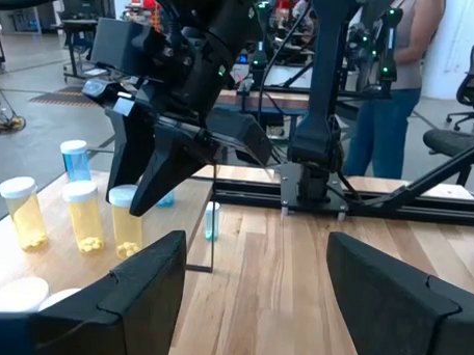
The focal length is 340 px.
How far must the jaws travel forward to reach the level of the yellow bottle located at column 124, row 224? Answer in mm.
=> 158 mm.
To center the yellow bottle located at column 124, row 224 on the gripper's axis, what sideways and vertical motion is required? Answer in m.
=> 0.102 m to the left and 0.069 m down.
